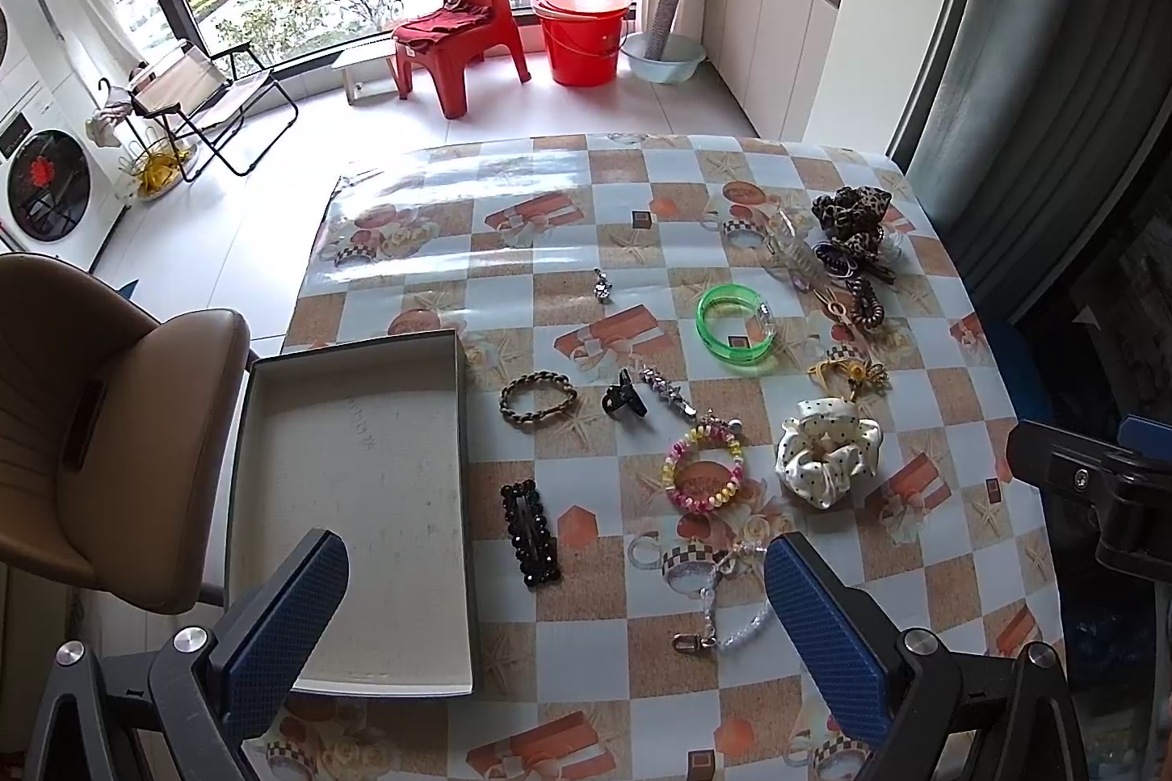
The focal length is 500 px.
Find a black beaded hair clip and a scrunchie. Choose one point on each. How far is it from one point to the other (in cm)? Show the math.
Black beaded hair clip: at (522, 507), depth ~ 37.7 cm
Scrunchie: at (828, 445), depth ~ 35.9 cm
Difference in the image plane ~ 25.0 cm
Depth difference = 37.7 - 35.9 = 1.8 cm
Distance = sqrt(difference in the image plane**2 + depth difference**2) = sqrt(25.0**2 + 1.8**2) = 25.1 cm
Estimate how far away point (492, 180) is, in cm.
55.0
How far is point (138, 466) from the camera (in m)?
0.545
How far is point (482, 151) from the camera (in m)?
0.575
